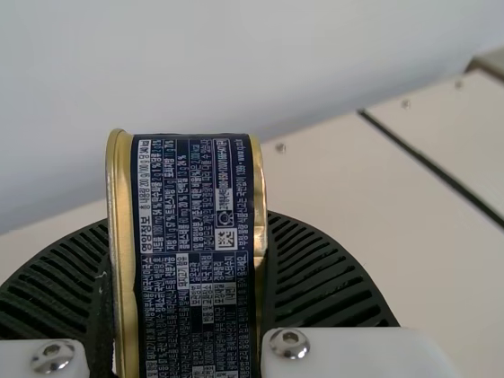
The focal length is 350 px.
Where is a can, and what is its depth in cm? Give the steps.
Pixel: (187, 195)
Edge pixels: (113, 269), (263, 263)
Size in the image = √((263 − 113)² + (269 − 263)²) = 150 px
Actual size ≈ 4.4 cm
Depth = focal length × actual size ÷ size in the image = 350 × 4.4 ÷ 150 = 10.3 cm
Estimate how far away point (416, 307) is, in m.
0.34
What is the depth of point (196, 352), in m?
0.10
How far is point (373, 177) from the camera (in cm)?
43.0
